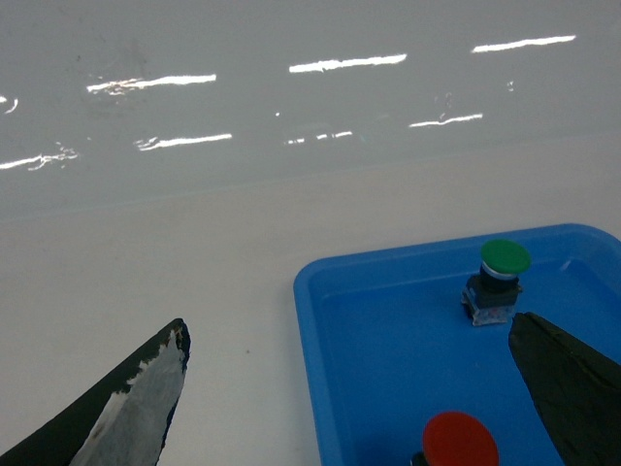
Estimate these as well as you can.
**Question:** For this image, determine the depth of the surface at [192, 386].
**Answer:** 317mm or so.

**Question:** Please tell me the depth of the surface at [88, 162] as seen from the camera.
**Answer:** Looks like 508mm.

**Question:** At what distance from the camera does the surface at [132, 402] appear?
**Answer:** Around 74mm.

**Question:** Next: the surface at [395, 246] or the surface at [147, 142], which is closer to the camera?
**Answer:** The surface at [395, 246], by the look of it.

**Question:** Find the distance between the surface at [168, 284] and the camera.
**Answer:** About 407mm.

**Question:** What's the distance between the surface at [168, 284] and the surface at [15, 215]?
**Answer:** Roughly 274mm in a straight line.

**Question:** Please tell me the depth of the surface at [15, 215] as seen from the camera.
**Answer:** Maybe 510mm.

